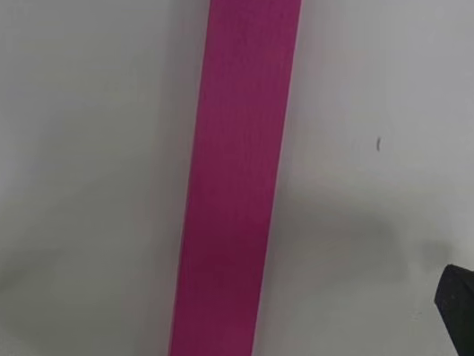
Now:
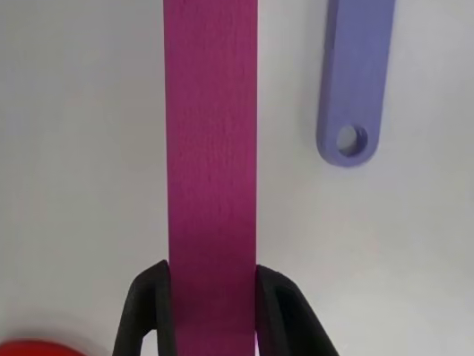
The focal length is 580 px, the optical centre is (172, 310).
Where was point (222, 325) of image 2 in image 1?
moved
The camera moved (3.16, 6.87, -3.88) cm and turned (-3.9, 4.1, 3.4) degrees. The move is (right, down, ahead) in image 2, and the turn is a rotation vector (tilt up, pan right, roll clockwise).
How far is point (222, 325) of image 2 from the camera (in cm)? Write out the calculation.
Match in image 1: it moved, so can't triangulate
Depth by eye ≈ 12.8 cm
